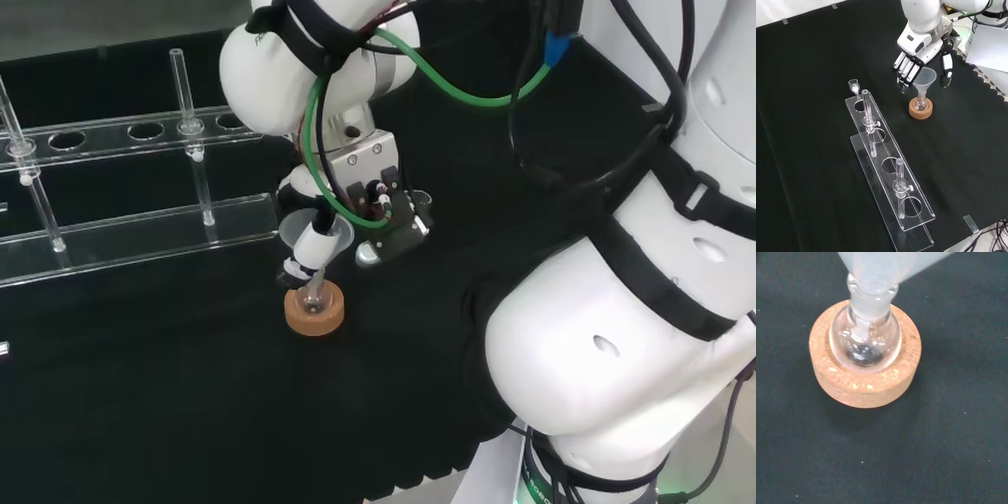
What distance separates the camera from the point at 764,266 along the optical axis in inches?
11.11

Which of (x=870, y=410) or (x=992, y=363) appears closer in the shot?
(x=870, y=410)

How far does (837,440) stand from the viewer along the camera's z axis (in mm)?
218

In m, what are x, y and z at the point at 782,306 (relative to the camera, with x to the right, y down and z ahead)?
(-0.083, -0.059, 0.265)

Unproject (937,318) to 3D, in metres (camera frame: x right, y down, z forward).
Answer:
(0.047, -0.051, 0.275)

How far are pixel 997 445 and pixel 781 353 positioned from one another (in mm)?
171

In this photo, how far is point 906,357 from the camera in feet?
0.734

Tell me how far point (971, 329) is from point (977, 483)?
4.94 inches

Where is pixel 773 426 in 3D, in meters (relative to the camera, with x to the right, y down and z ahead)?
(-0.074, 0.033, 0.218)

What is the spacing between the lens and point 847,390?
21.2 centimetres

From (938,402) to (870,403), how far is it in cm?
5.2

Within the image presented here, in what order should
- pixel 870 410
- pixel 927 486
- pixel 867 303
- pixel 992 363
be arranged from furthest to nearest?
pixel 992 363 > pixel 870 410 > pixel 927 486 > pixel 867 303

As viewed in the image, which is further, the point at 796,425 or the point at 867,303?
the point at 796,425

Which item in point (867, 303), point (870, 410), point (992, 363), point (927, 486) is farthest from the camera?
point (992, 363)

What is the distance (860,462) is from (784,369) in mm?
90

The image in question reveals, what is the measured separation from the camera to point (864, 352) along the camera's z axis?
211 mm

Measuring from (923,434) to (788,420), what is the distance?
9.5 centimetres

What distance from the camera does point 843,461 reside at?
212mm

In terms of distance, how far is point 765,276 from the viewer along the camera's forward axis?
0.278 m

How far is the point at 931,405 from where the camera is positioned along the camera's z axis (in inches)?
9.35

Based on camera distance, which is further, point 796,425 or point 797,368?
point 797,368

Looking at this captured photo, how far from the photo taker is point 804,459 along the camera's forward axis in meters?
0.210
